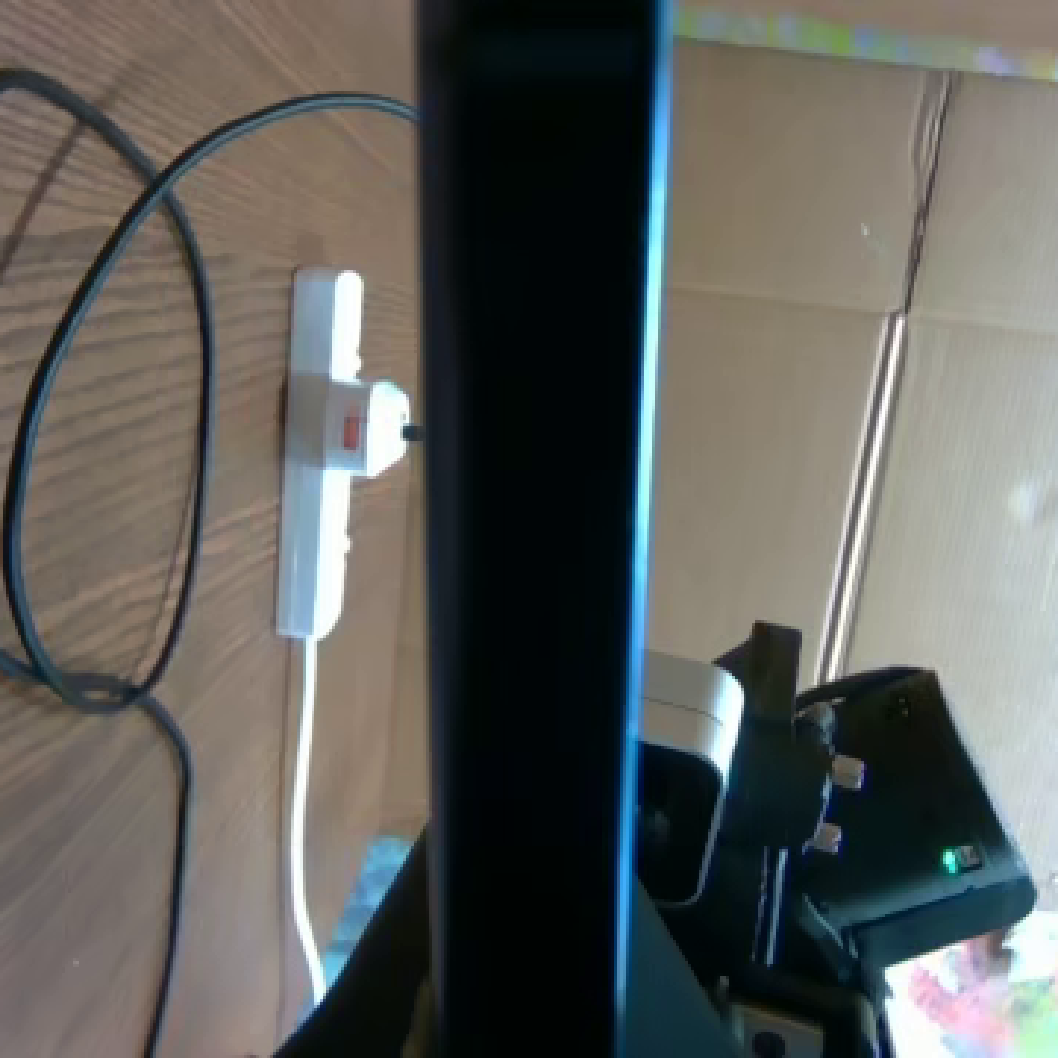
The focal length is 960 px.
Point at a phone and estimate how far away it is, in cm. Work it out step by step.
Position in the image: (533, 442)
Edge pixels: (427, 529), (645, 529)
Apparent size = 645 - 427 = 218 px
True size ≈ 1.2 cm
Distance = focal length * true size / apparent size = 960 * 1.2 / 218 = 5.3 cm
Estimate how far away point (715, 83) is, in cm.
85.0
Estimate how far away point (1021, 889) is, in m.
0.244
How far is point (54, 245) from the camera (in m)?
0.276
